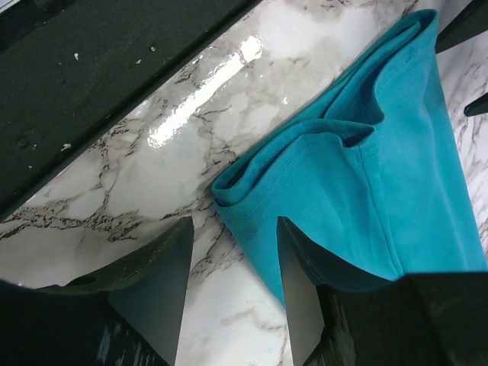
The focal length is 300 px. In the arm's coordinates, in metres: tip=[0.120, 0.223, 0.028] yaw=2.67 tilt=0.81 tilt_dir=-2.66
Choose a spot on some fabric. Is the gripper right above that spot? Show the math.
Fabric: at (361, 169)
Going straight down, the gripper lands at: (226, 219)
Gap right in the picture: about 0.078 m
Gap up in the picture: about 0.021 m
Picture right, in the arm's axes = (cos(yaw), sin(yaw)) = (cos(2.67), sin(2.67)) = (-0.891, 0.454)
Picture up, in the arm's axes = (-sin(yaw), cos(yaw)) = (-0.454, -0.891)
Move = gap right * picture right + gap up * picture up = 0.078 * (-0.891, 0.454) + 0.021 * (-0.454, -0.891) = (-0.079, 0.017) m
Goal = tip + move = (0.120, 0.223) + (-0.079, 0.017) = (0.041, 0.240) m
Distance to move = sqrt((-0.079)^2 + 0.017^2) = 0.081 m
Lined up (within 0.02 m)? 0.081 >= 0.02, so no
